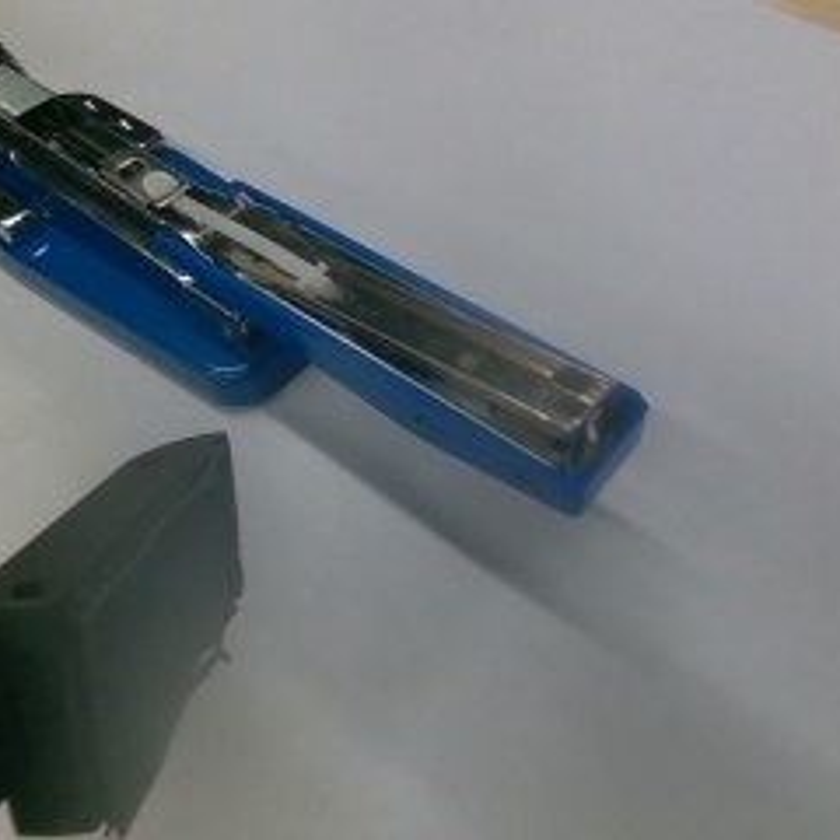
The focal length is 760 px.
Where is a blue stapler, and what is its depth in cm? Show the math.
Pixel: (243, 295)
Endpoints: (206, 393), (304, 215)
Span in the image = √((304 - 206)² + (393 - 215)²) = 203 px
Physical span ≈ 4.6 cm
Depth = focal length · physical span / span in the image = 760 · 4.6 / 203 = 17.2 cm
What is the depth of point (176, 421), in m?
0.18
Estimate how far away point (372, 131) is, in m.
0.24
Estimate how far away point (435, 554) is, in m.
0.16
